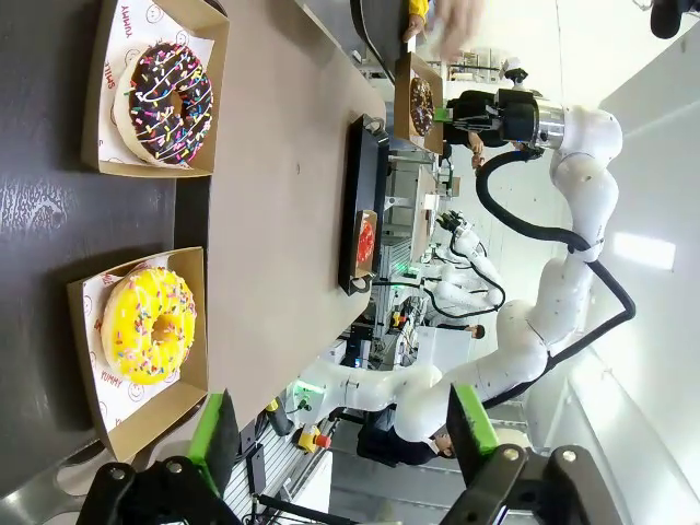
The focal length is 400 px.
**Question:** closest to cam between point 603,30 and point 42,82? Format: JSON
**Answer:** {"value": "point 42,82"}

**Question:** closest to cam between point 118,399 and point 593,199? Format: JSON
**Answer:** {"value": "point 118,399"}

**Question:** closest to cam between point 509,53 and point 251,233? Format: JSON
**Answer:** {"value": "point 251,233"}

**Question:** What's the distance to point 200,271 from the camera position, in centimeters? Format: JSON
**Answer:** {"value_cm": 32.3}

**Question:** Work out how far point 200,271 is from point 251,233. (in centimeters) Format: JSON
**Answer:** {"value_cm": 15.1}

